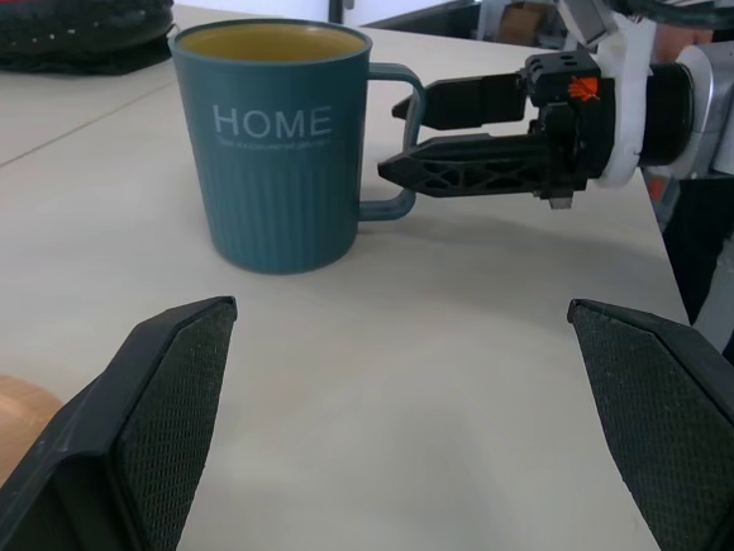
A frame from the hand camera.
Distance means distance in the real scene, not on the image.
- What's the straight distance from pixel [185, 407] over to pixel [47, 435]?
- 19 millimeters
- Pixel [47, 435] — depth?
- 60 millimeters
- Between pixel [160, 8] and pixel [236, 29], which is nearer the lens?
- pixel [236, 29]
